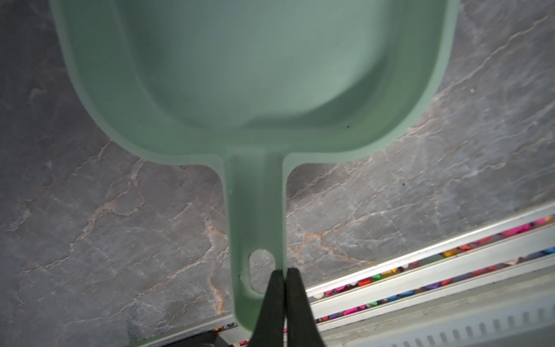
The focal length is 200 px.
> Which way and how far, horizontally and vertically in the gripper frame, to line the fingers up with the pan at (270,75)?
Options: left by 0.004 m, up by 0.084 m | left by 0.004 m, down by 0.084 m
left by 0.004 m, up by 0.084 m
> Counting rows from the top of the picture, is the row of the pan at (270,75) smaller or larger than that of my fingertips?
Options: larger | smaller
smaller
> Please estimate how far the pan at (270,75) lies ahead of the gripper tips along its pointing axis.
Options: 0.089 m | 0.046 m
0.046 m
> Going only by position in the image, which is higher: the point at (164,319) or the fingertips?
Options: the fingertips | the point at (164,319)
the fingertips
